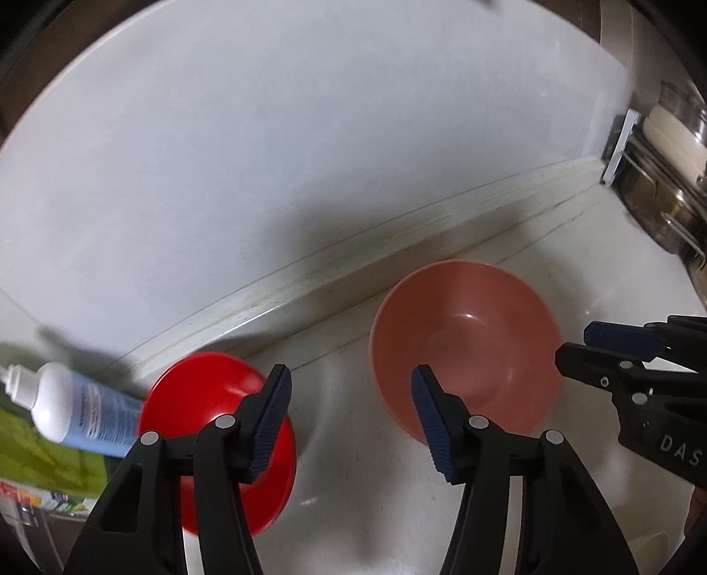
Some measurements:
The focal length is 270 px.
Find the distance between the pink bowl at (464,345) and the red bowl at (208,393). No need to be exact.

Looks like 19 centimetres.

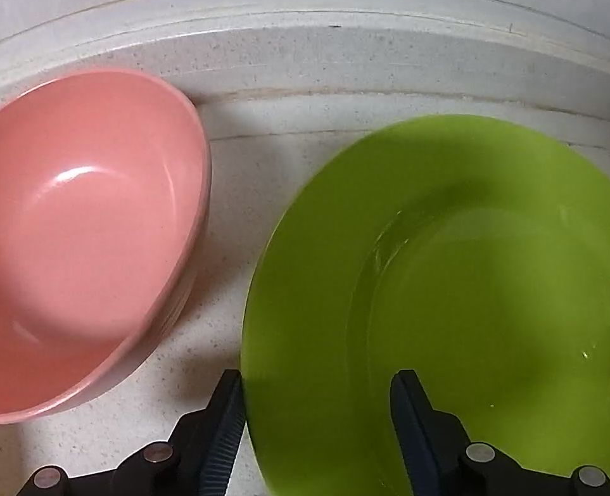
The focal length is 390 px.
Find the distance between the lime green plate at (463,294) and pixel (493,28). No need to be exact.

Looks like 15 centimetres.

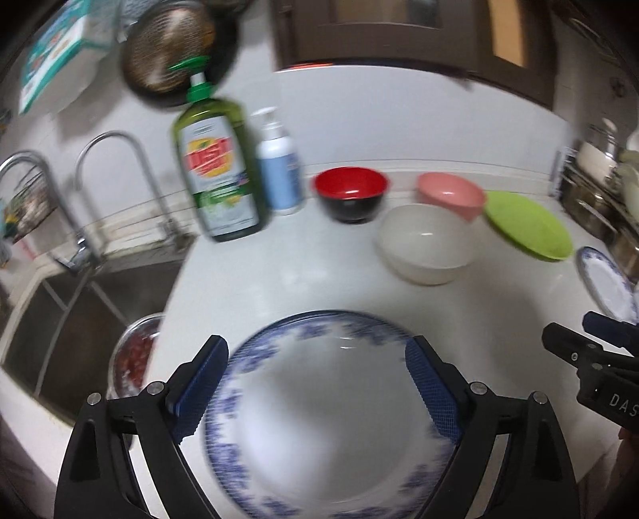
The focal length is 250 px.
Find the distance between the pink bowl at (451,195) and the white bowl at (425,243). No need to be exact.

Looks like 15 centimetres.

